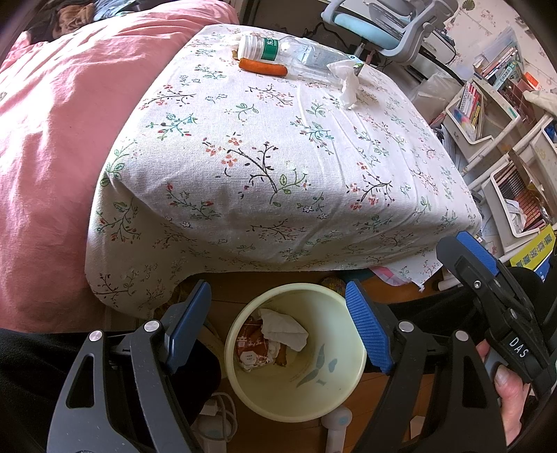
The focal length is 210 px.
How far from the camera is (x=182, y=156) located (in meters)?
0.14

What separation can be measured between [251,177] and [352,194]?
3.46 inches

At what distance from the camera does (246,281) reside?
538 millimetres

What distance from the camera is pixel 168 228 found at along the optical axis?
209 millimetres

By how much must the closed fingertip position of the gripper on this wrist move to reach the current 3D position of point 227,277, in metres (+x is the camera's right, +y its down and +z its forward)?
(-0.119, 0.095, 0.397)

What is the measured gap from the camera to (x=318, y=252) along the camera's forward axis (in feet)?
0.94

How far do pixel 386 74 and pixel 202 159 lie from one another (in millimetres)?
1384

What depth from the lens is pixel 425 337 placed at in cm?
6.1

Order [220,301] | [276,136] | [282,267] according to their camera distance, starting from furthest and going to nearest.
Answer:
[220,301]
[282,267]
[276,136]

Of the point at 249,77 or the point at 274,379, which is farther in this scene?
the point at 274,379

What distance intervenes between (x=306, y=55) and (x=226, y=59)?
0.386 feet

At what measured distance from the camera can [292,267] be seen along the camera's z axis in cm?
34.5

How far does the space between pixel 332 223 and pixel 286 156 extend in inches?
3.17

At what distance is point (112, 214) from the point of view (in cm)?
14.6

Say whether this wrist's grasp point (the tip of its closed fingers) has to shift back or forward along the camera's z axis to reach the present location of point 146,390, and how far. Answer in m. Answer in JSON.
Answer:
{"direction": "back", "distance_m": 0.088}

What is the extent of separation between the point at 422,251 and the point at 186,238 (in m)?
0.39

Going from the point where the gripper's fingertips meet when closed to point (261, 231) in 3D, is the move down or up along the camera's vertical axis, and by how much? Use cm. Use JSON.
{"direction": "up", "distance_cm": 3.0}

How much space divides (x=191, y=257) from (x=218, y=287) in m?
0.24

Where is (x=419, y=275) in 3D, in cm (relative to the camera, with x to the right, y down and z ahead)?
(32.0, 10.7, 38.5)

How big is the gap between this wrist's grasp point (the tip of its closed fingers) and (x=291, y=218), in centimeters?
7.8

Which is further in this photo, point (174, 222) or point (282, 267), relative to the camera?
point (282, 267)

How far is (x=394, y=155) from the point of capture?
0.758ft

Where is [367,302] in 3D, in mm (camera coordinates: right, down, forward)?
(44, 36, 91)

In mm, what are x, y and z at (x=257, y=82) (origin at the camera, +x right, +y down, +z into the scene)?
(-22, -181, 223)

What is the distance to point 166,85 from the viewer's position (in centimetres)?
17.5

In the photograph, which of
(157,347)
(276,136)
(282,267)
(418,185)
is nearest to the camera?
(157,347)
